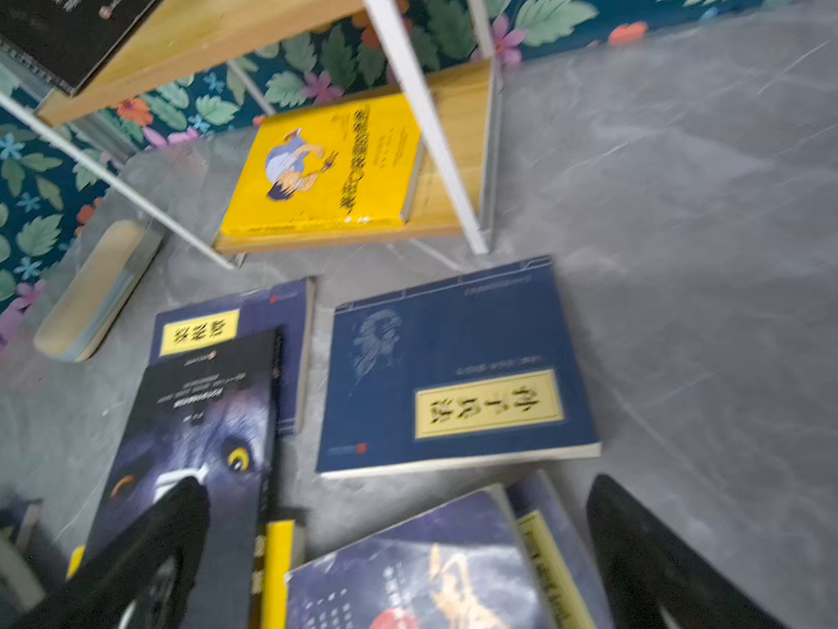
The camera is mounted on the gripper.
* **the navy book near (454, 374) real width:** 178 mm
